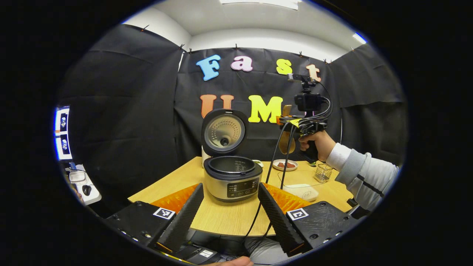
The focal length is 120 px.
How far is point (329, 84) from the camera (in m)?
0.87
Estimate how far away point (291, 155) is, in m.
1.04
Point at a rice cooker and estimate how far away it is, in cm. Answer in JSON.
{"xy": [232, 172], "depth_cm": 38.7}
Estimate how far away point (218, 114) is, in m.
0.49
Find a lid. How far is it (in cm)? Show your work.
Position in the image: (224, 124)
Endpoints: (201, 130), (245, 135)
Size in pixels = √((245 − 201)² + (135 − 130)²) = 44 px
Actual size ≈ 20.8 cm
Distance from the camera = focal length × actual size ÷ size in pixels = 120 × 20.8 ÷ 44 = 56.7 cm
